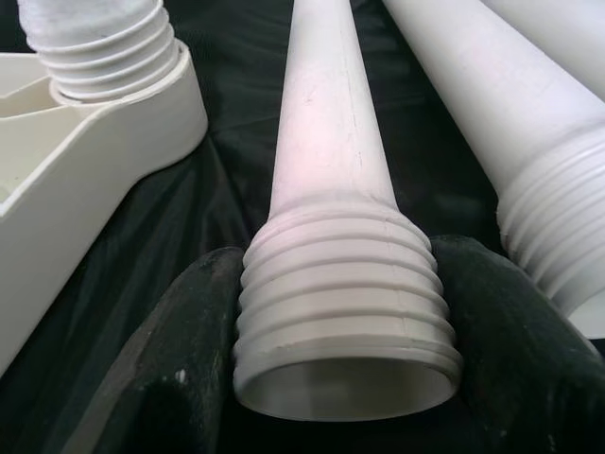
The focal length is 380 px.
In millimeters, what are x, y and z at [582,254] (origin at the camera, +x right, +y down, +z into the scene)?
(56, 7, 75)

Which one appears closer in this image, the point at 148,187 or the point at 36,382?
the point at 36,382

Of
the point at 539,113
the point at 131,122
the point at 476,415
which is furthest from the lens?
the point at 131,122

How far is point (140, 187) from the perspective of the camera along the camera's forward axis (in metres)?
0.160

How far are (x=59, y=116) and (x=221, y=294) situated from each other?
11.2 centimetres

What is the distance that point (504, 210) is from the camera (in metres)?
0.099

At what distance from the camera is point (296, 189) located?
9.0 cm

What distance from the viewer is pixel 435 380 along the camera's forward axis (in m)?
0.076

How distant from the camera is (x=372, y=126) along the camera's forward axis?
0.371ft

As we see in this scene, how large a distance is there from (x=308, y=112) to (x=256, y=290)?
0.062 m

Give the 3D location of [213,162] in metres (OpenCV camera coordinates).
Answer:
(-0.040, -0.026, 0.169)

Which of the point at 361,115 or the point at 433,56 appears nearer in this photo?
the point at 361,115

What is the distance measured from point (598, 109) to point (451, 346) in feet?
0.254

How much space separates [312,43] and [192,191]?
0.254ft

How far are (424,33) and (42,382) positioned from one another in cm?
19.8

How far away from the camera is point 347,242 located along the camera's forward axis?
0.226 feet

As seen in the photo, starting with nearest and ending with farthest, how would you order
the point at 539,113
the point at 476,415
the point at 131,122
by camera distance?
the point at 476,415 → the point at 539,113 → the point at 131,122

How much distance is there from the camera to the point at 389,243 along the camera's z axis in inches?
2.81

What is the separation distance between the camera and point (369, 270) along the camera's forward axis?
6.6cm

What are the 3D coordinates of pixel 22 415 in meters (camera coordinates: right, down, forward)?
(-0.075, 0.052, 0.100)

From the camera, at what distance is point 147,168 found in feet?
0.530

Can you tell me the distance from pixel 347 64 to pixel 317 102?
3.2cm

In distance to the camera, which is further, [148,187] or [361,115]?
[148,187]
